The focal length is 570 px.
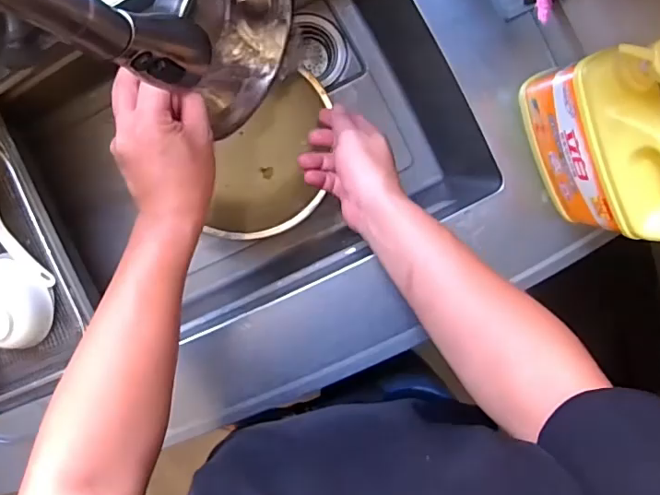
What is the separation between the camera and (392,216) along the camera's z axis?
0.488 metres

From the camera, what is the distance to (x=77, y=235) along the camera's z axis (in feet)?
2.260

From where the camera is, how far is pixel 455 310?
457 millimetres

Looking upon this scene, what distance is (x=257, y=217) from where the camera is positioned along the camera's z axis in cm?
102.3

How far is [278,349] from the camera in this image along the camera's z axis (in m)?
0.586

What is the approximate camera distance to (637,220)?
39.7cm

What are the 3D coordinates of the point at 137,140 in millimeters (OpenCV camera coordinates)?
(-146, -83, 413)

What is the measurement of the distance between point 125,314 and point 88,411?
7.9cm

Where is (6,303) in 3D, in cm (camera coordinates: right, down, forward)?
(-36.7, 6.9, 57.5)

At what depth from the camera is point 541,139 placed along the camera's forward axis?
50.8 cm

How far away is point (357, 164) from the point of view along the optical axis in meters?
0.509

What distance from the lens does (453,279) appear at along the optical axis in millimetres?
463

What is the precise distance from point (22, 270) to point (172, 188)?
0.293 metres

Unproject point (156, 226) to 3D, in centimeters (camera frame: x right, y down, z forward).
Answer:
(-13.6, -1.7, 43.2)
